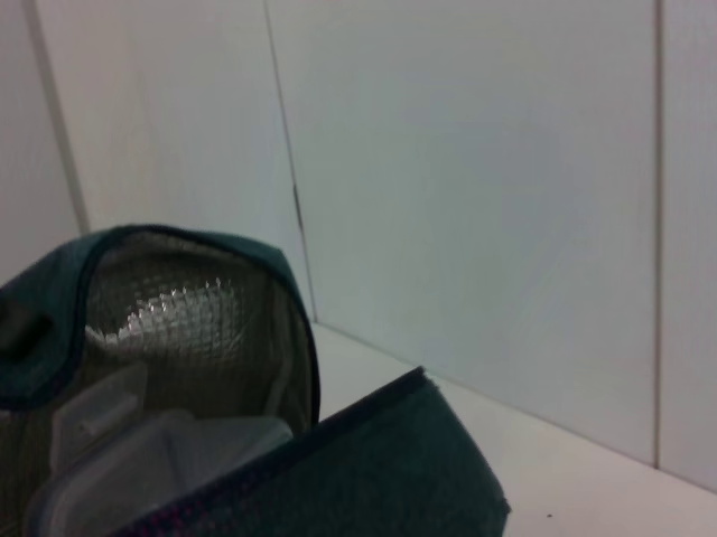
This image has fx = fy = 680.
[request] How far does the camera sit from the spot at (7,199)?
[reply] 1.149 meters
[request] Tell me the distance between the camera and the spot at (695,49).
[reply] 0.324 meters
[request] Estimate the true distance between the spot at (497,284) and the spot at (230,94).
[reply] 0.340 meters
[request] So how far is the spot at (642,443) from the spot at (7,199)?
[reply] 1.085 meters
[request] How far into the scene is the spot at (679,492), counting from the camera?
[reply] 0.400 meters
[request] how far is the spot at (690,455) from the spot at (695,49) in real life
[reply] 0.226 meters
